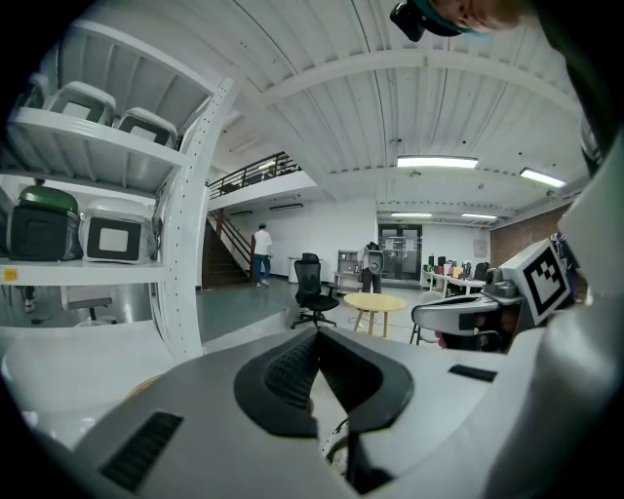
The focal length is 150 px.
How much depth separates the spot at (354, 134) from the spot at (414, 228)?
[A] 4.19 m [B] 1.47 m [C] 2.08 m [D] 2.95 m
=> [D] 2.95 m
Find the distance between the spot at (281, 170) and the camera.
[A] 3.70 m [B] 2.23 m
=> [A] 3.70 m
Where along the depth axis is the spot at (295, 138), counting from the camera?
[A] 1.82 m [B] 1.04 m
=> [A] 1.82 m
Which sits closer to the camera, the spot at (230, 196) or the spot at (229, 329), in this frame?
[A] the spot at (230, 196) [B] the spot at (229, 329)
=> [B] the spot at (229, 329)
What's the camera's distance to the spot at (334, 118)?
[A] 0.93 m [B] 1.50 m
=> [B] 1.50 m
